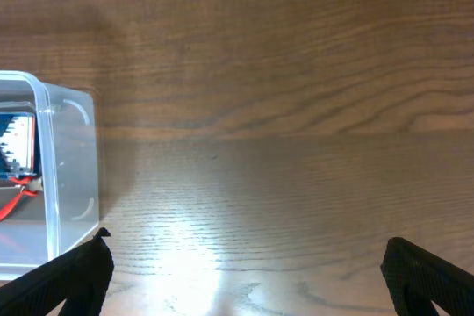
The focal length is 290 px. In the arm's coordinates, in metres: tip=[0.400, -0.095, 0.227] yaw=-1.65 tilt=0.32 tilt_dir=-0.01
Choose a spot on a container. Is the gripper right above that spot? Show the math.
Container: at (12, 245)
Where the gripper would land: (250, 164)
Offset right in the image: about -0.301 m
Offset up in the image: about -0.108 m
Image right, in the arm's axes = (cos(yaw), sin(yaw)) = (cos(-1.65), sin(-1.65)) = (-0.079, -0.997)
Image up, in the arm's axes = (-sin(yaw), cos(yaw)) = (0.997, -0.079)
Move = offset right * image right + offset up * image up = -0.301 * (-0.079, -0.997) + (-0.108) * (0.997, -0.079) = (-0.084, 0.309) m
Target = tip + move = (0.400, -0.095) + (-0.084, 0.309) = (0.316, 0.214) m
Length of the move = sqrt((-0.084)^2 + 0.309^2) = 0.320 m
Lined up (within 0.02 m)? 0.320 >= 0.02, so no
